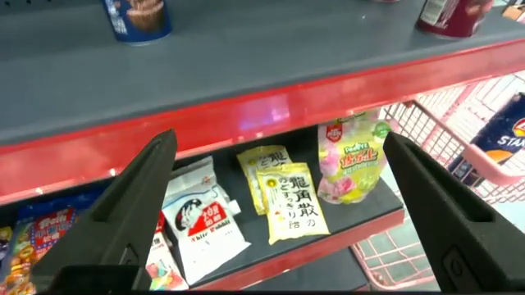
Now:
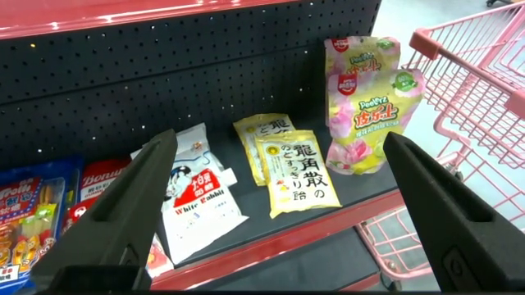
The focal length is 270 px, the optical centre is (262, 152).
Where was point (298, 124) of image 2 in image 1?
[294, 157]
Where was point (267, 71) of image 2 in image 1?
hidden
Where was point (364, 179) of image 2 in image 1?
[350, 209]
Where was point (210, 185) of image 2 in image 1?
[218, 216]
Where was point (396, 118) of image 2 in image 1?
[376, 159]
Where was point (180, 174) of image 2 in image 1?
[193, 206]
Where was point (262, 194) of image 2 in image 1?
[262, 222]
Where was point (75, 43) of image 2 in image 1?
hidden
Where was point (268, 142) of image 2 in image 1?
[268, 174]
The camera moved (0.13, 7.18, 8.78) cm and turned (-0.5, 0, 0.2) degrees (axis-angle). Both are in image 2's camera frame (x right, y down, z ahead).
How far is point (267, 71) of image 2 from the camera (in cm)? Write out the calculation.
In image 1: hidden, so can't triangulate
Estimated depth ≈ 57.5 cm
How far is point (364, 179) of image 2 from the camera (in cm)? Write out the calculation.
In image 1: (350, 209)
Lens distortion: small
Corrected for the turn = (350, 209) rotated by (0.5, 0, -0.2) degrees = (350, 206)
Disparity in y = 206 - 179 = 27 px
Pixels from centre = 206 - 152 = 54 px
Depth = (focal length * move down - pixels from centre * move ahead) / disparity = (270 * 7.18 - 54 * 8.78) / 27 = (1938.6 - 474.12) / 27 = 1464.48 / 27 = 54.2 cm
